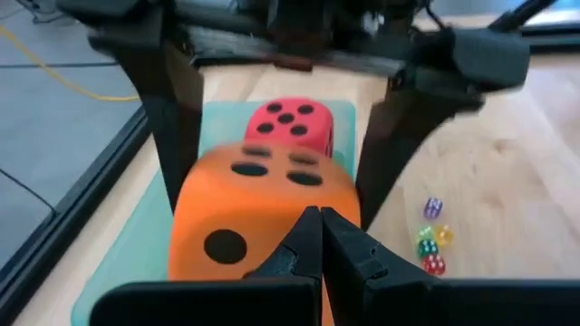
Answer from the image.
Query: Going by depth from the camera, is point [201, 244] the nearer one relative to point [90, 196]? Write 1 for yes and 0 for no.
Result: 1
Query: Looking at this photo, what's the depth of point [218, 252]?
Result: Along the camera's viewing axis, point [218, 252] is 11.2 centimetres out.
Query: In three-dimensional space, how far apart are point [516, 47] and point [201, 244]?
Result: The real-world distance between point [516, 47] and point [201, 244] is approximately 13.6 centimetres.
